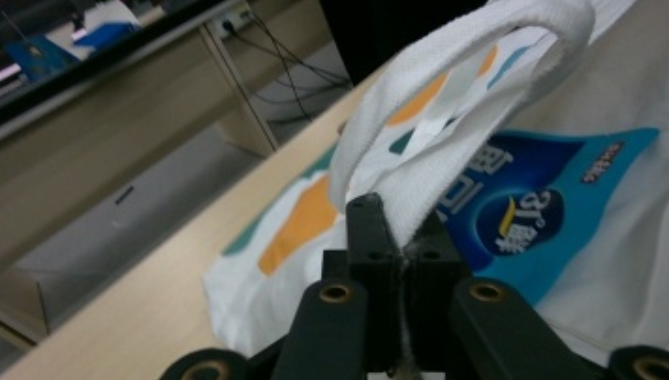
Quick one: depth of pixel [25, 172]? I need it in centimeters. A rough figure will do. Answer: About 143 cm from the camera.
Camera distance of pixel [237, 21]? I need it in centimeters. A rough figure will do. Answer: Around 170 cm.
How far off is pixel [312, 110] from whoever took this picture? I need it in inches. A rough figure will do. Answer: 93 in.
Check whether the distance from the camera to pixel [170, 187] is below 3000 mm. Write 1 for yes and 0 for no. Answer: 1
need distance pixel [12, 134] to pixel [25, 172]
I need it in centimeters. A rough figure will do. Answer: The distance is about 13 cm.
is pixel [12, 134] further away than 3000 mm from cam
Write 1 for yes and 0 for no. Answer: 0
